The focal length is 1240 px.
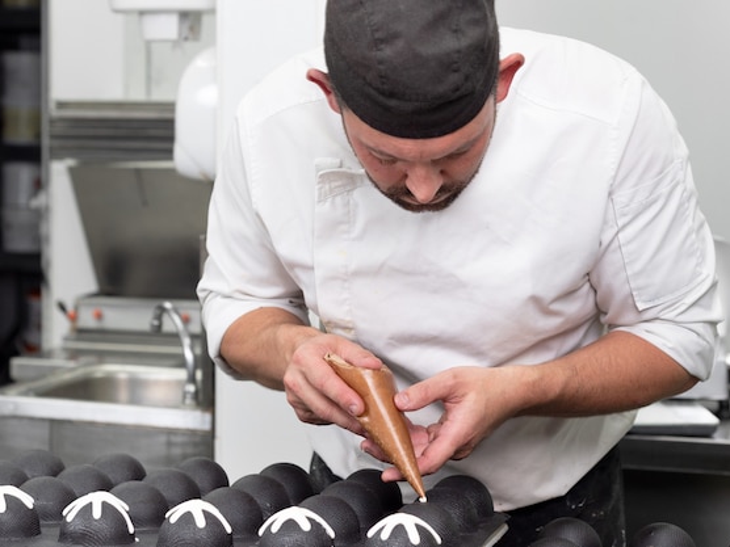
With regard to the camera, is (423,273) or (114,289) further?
(114,289)

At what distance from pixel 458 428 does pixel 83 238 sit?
11.2ft

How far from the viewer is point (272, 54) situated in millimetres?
2565

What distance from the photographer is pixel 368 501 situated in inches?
61.0

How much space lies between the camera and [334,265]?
1.78 meters

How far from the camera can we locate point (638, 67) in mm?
3518

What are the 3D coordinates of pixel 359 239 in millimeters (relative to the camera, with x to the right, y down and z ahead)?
(-8, -49, 1770)

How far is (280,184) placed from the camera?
71.6 inches

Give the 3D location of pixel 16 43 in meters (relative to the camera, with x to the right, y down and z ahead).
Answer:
(-1.71, -1.12, 6.08)

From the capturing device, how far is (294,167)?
181 centimetres

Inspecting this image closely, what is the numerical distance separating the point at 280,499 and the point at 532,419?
0.44 m

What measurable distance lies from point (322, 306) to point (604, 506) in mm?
549

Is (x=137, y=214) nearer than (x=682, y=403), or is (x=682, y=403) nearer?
(x=682, y=403)

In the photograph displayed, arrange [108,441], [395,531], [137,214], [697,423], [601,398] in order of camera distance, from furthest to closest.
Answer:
[137,214] > [108,441] > [697,423] > [601,398] > [395,531]

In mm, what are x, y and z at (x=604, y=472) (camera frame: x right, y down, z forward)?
(375, 313, 1950)

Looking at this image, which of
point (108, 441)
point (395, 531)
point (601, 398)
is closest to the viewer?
point (395, 531)

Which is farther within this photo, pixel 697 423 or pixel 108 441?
pixel 108 441

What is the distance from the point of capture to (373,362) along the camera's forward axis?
1524 millimetres

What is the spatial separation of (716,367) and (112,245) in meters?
2.41

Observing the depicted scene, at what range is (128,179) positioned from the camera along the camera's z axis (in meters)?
4.23

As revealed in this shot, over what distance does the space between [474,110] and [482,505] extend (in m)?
0.50

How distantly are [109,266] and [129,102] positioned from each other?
65 centimetres

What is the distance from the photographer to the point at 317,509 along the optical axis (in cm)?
147
